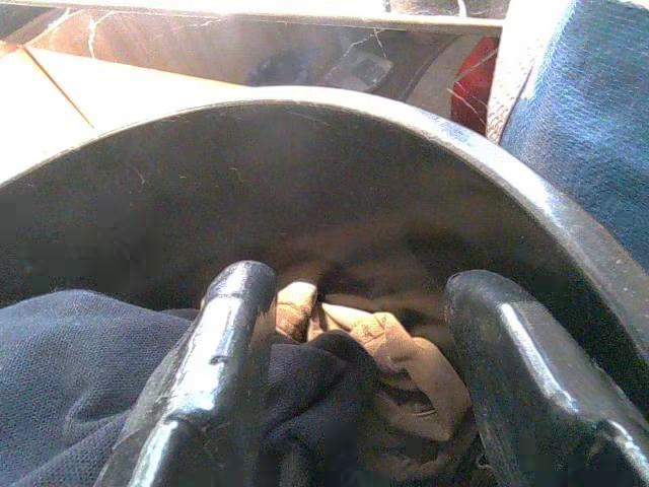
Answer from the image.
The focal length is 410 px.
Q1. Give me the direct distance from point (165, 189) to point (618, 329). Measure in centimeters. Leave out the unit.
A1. 18.8

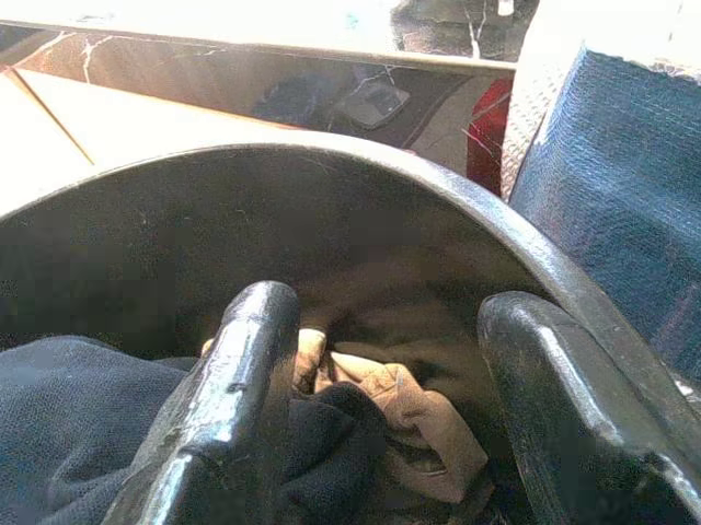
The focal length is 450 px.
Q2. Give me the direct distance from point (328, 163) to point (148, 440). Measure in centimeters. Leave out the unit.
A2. 11.5

